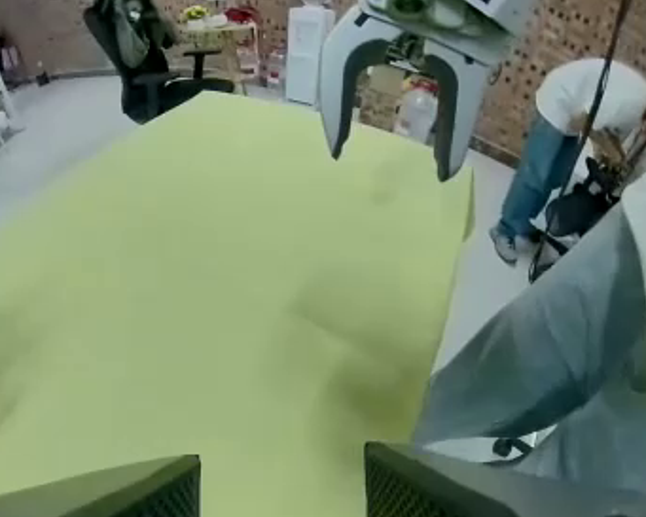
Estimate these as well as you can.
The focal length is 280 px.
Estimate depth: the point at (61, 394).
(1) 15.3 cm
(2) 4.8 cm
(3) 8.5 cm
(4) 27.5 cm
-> (1) 15.3 cm
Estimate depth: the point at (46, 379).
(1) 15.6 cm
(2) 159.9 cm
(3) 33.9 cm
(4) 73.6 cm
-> (1) 15.6 cm
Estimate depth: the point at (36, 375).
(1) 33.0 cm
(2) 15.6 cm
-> (2) 15.6 cm
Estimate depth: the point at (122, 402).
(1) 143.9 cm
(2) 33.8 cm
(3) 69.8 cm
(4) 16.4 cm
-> (4) 16.4 cm
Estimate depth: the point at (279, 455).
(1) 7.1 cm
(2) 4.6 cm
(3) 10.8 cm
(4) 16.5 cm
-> (4) 16.5 cm
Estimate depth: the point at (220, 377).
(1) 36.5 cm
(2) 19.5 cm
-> (2) 19.5 cm
